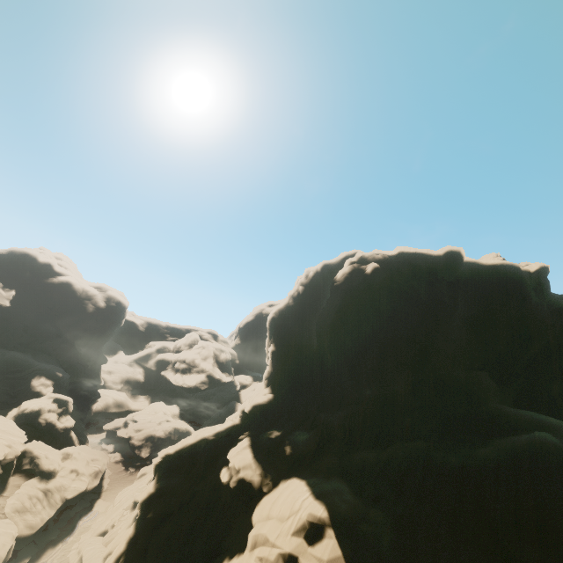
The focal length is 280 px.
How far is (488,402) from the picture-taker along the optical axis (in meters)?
27.1

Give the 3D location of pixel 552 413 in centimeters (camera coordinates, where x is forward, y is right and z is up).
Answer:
(2789, 2689, -1303)

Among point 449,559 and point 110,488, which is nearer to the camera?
point 449,559

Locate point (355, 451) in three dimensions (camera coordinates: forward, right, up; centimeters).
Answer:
(2748, 726, -1662)

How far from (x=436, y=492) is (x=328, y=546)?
32.2 ft

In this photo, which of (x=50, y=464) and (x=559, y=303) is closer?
(x=559, y=303)

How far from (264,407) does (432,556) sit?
58.8ft

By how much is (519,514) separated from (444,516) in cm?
489

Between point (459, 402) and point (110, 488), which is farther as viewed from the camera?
point (110, 488)

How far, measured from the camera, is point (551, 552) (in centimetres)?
1878

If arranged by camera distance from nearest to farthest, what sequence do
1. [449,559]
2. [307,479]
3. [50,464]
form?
[449,559] < [307,479] < [50,464]

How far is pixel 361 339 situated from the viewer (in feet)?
100

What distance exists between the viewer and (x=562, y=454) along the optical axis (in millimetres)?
21203

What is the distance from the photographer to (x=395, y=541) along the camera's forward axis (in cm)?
1981

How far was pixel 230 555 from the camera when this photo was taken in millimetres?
22266

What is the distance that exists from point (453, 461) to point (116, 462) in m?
58.8

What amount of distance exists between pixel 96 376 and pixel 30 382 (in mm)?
19012

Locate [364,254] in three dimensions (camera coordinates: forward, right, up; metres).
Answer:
(33.19, 9.80, 3.16)

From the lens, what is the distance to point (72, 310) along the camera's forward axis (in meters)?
72.9

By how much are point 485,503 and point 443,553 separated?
5.12 metres

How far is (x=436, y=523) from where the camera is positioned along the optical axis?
2073 centimetres

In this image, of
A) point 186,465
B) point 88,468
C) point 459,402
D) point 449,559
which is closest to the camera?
point 449,559

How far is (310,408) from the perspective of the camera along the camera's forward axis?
3181 cm
